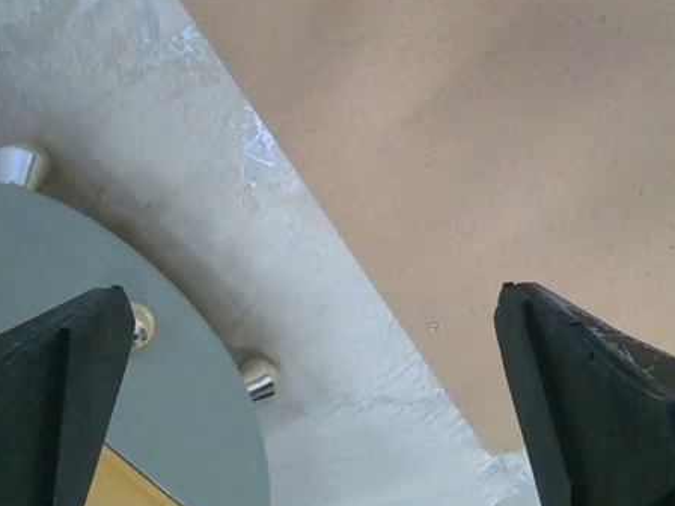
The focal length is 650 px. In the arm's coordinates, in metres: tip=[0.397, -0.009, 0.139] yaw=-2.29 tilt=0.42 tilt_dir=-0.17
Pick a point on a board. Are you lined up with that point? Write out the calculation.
Board: pixel (636, 48)
Spot straight below the gripper: (398, 117)
Offset right in the image ≈ 0.082 m
Offset up in the image ≈ 0.033 m
Image right, in the arm's axes = (cos(yaw), sin(yaw)) = (cos(-2.29), sin(-2.29)) = (-0.659, -0.752)
Image up, in the arm's axes = (-sin(yaw), cos(yaw)) = (0.752, -0.659)
Move = offset right × image right + offset up × image up = 0.082 × (-0.659, -0.752) + 0.033 × (0.752, -0.659) = (-0.029, -0.083) m
Target = tip + move = (0.397, -0.009) + (-0.029, -0.083) = (0.368, -0.092) m
Distance to move = √((-0.029)² + (-0.083)²) = 0.088 m
Lined up (within 0.02 m)? 0.088 ≥ 0.02, so no
